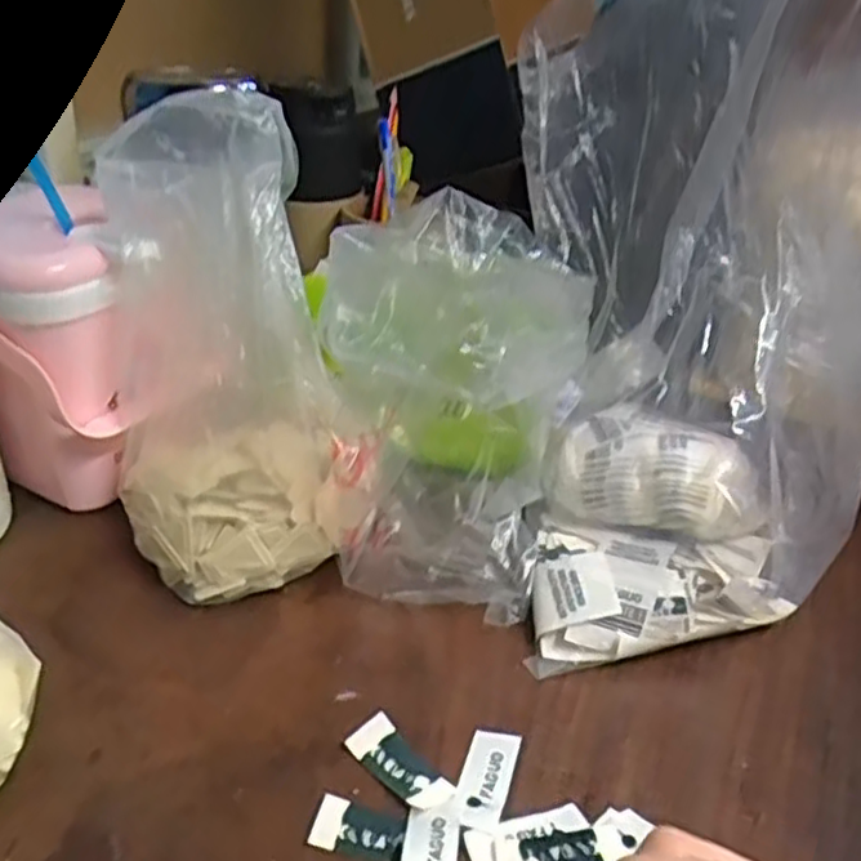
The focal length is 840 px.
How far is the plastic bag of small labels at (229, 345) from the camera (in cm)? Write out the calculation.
Opposite edges: (200, 90), (236, 601)
Actual span ≈ 25.6 cm
Apparent span = √((236 - 200)² + (601 - 90)²) = 512 px
Distance = focal length × actual span / apparent span = 840 × 25.6 / 512 = 42.0 cm
